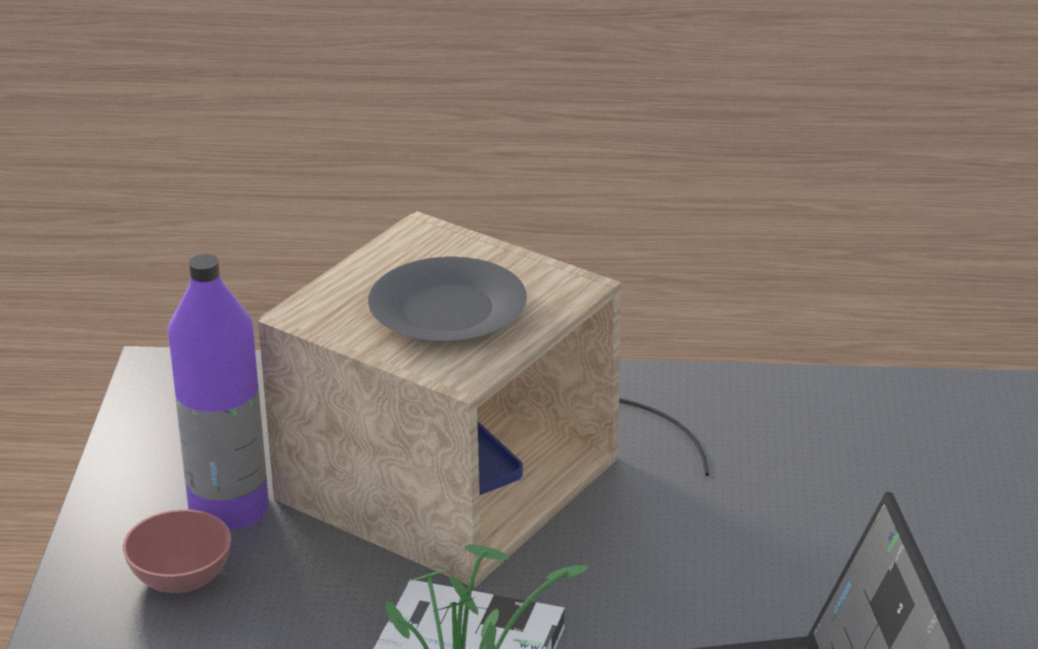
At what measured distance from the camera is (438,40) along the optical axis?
549.9 centimetres

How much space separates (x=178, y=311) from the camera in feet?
7.755

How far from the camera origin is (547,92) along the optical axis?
5263 mm

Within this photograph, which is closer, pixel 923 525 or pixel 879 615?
pixel 879 615

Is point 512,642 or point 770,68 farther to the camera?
point 770,68

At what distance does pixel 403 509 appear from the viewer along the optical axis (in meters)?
2.394

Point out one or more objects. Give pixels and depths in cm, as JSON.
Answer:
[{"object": "plate", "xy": [447, 298], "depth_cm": 241.8}, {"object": "bottle", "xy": [218, 400], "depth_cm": 238.3}]

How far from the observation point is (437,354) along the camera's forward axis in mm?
2337

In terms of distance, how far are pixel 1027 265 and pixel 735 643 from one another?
248.3 cm

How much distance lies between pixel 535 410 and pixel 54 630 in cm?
59.6

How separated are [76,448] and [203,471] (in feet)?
5.716

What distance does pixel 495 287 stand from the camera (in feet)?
7.956

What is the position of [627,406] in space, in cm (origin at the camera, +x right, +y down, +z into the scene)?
(12.5, 9.5, 265.9)

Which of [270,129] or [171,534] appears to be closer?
[171,534]

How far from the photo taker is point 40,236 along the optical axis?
474.6cm

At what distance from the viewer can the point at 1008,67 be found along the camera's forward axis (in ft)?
17.517

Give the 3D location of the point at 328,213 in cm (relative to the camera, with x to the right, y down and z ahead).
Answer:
(-39.8, -23.2, 481.0)

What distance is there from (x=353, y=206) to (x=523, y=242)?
39.0cm
